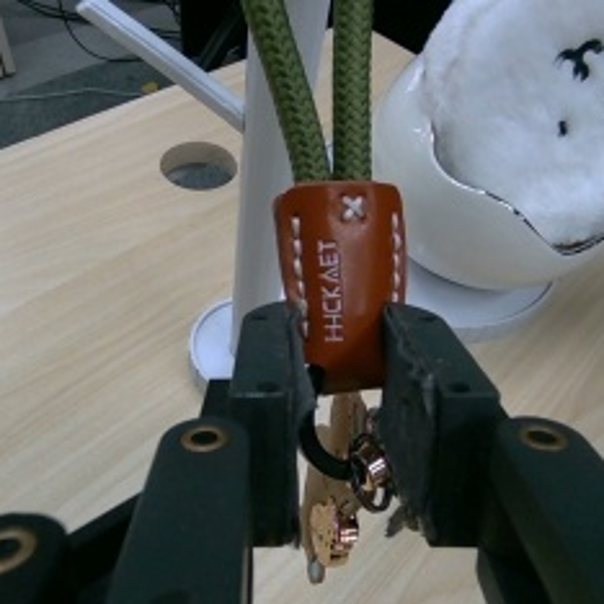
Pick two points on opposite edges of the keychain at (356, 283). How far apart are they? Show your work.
Actual size ≈ 2.2 cm
Edges: (286, 291), (407, 278)
Size in the image = sqrt((407 - 286)^2 + (291 - 278)^2) = 122 px
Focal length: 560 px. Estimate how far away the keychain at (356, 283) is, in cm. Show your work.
Depth = focal length * actual size / size in the image = 560 * 2.2 / 122 = 10.1 cm
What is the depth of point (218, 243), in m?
0.316
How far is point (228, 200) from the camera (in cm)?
34.0
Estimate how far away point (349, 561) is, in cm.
22.1
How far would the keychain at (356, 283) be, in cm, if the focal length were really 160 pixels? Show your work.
Depth = focal length * actual size / size in the image = 160 * 2.2 / 122 = 2.9 cm
